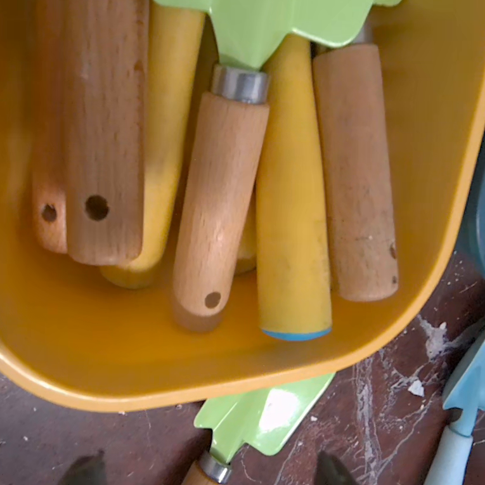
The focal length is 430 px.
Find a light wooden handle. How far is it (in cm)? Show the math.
Pixel: (347, 70)
Edge pixels: (325, 176), (389, 170)
Size in the image = √((389 - 325)² + (176 - 170)²) = 64 px
Actual size ≈ 2.2 cm
Distance from the camera = focal length · actual size / size in the image = 430 · 2.2 / 64 = 14.8 cm
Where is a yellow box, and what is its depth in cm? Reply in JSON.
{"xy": [89, 342], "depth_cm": 14.3}
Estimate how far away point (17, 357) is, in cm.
11.6
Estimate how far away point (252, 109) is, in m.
0.13
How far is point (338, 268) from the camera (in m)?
0.15
